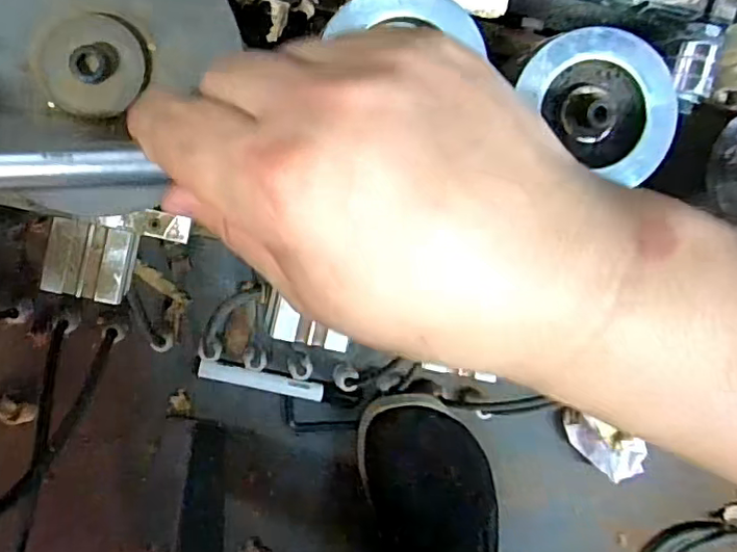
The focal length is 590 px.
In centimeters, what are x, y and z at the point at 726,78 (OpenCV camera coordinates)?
(14.9, -8.6, 27.3)

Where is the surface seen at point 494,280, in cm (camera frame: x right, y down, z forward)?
(2.9, 0.0, 15.1)

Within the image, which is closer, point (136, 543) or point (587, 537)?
point (136, 543)

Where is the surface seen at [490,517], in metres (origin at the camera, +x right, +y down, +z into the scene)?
(0.093, 0.194, 0.545)

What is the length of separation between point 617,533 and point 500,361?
529 mm

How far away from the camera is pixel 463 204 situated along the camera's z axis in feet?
0.48

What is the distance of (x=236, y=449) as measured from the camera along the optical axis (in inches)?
20.78

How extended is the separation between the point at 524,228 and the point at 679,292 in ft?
0.12

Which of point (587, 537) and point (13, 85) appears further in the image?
point (587, 537)

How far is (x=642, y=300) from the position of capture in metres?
0.15

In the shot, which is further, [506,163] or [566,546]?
[566,546]

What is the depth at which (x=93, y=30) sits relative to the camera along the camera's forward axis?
0.21 m

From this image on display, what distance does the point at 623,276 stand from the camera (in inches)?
6.00

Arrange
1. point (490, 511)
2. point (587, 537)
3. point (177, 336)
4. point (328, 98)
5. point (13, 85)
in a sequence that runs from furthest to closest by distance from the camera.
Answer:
point (587, 537), point (490, 511), point (177, 336), point (13, 85), point (328, 98)

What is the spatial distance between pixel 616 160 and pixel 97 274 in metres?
0.26

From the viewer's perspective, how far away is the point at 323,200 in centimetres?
13.8

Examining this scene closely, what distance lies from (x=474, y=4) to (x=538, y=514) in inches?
19.69

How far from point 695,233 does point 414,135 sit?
72mm

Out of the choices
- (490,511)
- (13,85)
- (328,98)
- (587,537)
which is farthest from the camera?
(587,537)

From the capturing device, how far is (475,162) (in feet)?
0.49

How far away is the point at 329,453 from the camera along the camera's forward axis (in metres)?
0.54

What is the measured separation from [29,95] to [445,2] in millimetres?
178

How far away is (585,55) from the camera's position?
266mm
